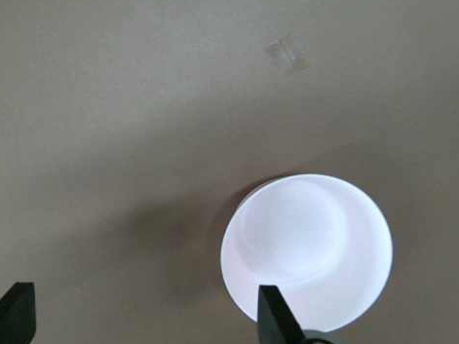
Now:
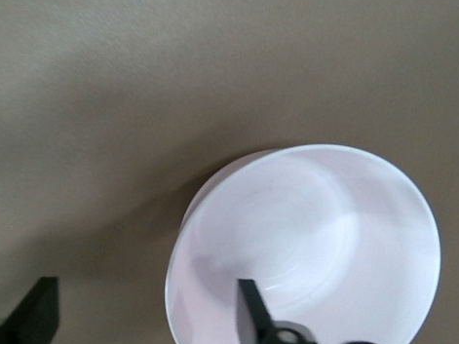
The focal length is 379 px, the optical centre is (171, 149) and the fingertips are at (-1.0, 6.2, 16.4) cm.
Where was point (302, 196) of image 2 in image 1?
[311, 207]
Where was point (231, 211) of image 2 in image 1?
[264, 213]
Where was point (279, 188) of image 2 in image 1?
[297, 201]
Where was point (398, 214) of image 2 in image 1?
[371, 227]
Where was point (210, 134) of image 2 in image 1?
[256, 163]
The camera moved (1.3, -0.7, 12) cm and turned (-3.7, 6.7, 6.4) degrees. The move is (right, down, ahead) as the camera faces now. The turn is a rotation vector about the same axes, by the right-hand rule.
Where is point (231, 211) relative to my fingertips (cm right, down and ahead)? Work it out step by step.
In image 1: (264, 213)
Lens distortion: small
With the camera's turn undone = (264, 213) rotated by (3.7, -6.7, -6.4) degrees = (223, 179)
Disparity in y = 179 - 211 = -32 px
Pixels from centre = 179 - 149 = 30 px
Depth = (focal length · move down - pixels from centre · move ahead) / disparity = (379 · (-0.7) - 30 · 12) / (-32) = (-265.3 - 360) / (-32) = -625.3 / (-32) = 19.5 cm
Right of the camera = (x - centre x) · depth / focal length = (231 - 171) · 19.5 / 379 = 3.1 cm
Down from the camera = (y - centre y) · depth / focal length = (211 - 149) · 19.5 / 379 = 3.2 cm
From the fingertips = (right, down, depth) - fingertips = (3.1, 3.2, 19.5) - (-1.0, 6.2, 16.4) = (4.1, -3.0, 3.1) cm
Would the fingertips close on that exact spot? no
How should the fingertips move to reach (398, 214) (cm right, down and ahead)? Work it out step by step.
In image 1: (371, 227)
Lens distortion: small
With the camera's turn undone = (371, 227) rotated by (3.7, -6.7, -6.4) degrees = (322, 180)
Disparity in x = 322 - 398 = -76 px
Pixels from centre = 322 - 171 = 151 px
Depth = (focal length · move right - pixels from centre · move ahead) / disparity = (379 · 1.3 - 151 · 12) / (-76) = (492.7 - 1812) / (-76) = -1319.3 / (-76) = 17.4 cm
Right of the camera = (x - centre x) · depth / focal length = (398 - 171) · 17.4 / 379 = 10.4 cm
Down from the camera = (y - centre y) · depth / focal length = (214 - 149) · 17.4 / 379 = 3.0 cm
From the fingertips = (right, down, depth) - fingertips = (10.4, 3.0, 17.4) - (-1.0, 6.2, 16.4) = (11.4, -3.2, 1.0) cm
Would the fingertips close on that exact spot? no
